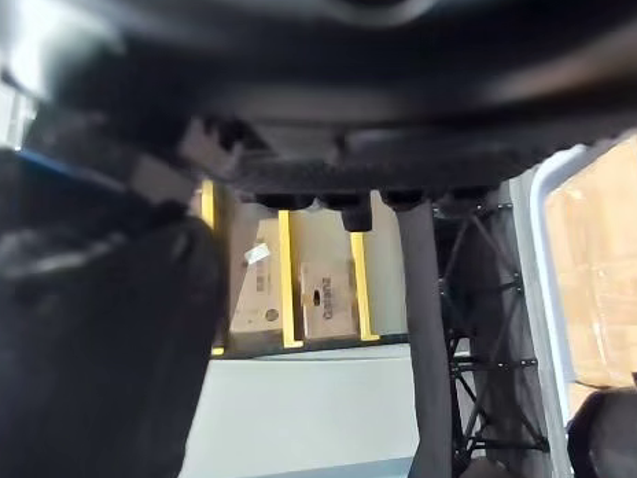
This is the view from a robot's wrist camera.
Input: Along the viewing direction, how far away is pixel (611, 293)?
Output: Maybe 37.5 cm.
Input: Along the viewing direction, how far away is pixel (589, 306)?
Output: Maybe 40.4 cm.
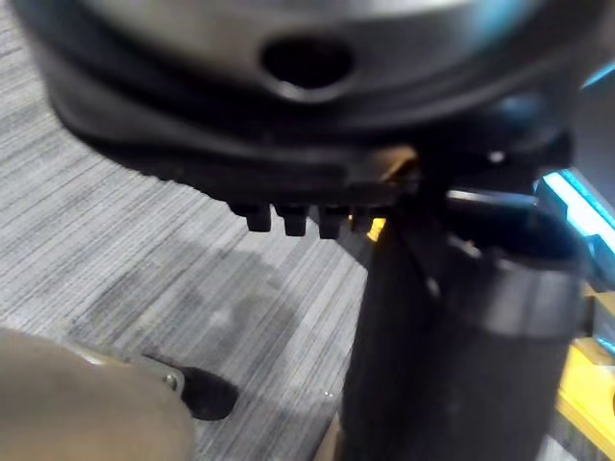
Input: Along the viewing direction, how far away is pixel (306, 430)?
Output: Maybe 61.6 cm.
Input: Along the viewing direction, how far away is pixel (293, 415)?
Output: Maybe 61.4 cm.
